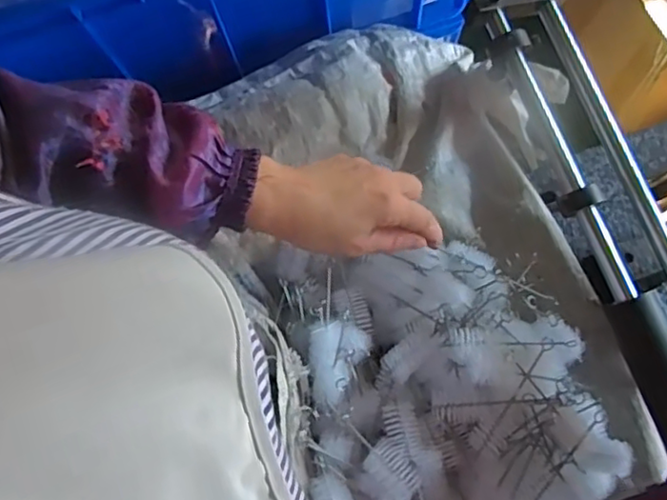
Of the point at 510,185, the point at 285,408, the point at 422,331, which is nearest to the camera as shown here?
the point at 285,408

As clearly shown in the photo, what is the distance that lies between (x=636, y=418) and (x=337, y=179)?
0.322m

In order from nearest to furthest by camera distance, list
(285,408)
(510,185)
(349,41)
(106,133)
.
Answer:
(106,133), (285,408), (510,185), (349,41)

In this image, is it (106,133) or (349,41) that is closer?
(106,133)

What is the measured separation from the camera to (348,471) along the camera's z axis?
0.479 metres

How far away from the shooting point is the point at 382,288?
20.09 inches

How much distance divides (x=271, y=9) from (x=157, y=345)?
0.592 meters

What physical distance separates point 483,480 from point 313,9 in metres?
0.524

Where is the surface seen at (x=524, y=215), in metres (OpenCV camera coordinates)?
(0.167, -0.031, 0.539)

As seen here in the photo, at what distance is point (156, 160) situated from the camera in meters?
0.386

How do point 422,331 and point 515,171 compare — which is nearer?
point 422,331

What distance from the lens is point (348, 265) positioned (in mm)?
531

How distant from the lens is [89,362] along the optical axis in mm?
184

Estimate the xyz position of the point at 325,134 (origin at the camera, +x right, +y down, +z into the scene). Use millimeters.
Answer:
(-7, -104, 554)

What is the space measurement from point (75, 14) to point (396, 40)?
0.986 feet

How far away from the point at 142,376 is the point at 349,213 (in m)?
0.238

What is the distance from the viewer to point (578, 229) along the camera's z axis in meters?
0.567

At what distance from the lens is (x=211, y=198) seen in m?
0.401

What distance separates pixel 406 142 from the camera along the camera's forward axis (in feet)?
1.896

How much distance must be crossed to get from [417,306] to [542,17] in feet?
0.874

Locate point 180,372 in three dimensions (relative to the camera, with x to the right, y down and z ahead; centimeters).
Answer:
(-5.0, 4.0, 21.6)

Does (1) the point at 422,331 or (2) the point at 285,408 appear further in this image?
(1) the point at 422,331

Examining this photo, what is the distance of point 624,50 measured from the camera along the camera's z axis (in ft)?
3.380
